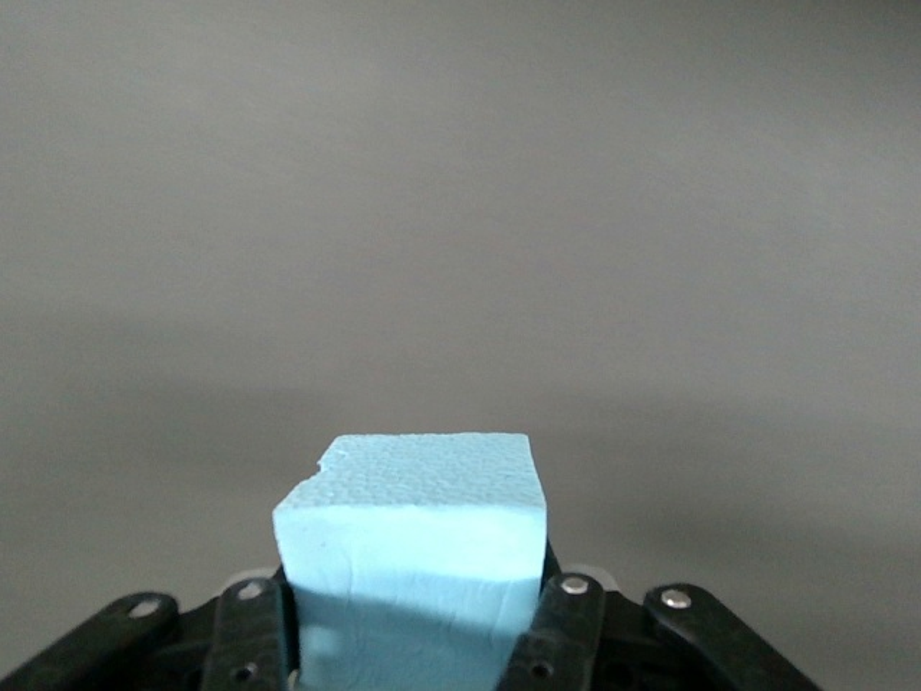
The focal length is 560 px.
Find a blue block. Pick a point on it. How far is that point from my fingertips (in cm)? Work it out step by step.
Where the fingertips would meet: at (430, 562), depth: about 16.4 cm
Blue block: at (413, 539), depth: about 13.6 cm
Forward = object depth - fingertip depth = 13.6 - 16.4 = -2.8 cm
Right of the fingertips: about -0.2 cm
Down from the fingertips: about -1.6 cm
Distance = sqrt(forward^2 + right^2 + down^2) = sqrt((-2.8)^2 + (-0.2)^2 + (-1.6)^2) = 3.2 cm
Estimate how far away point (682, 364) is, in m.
0.38
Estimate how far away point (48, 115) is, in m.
0.36
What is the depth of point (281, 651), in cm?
9.1
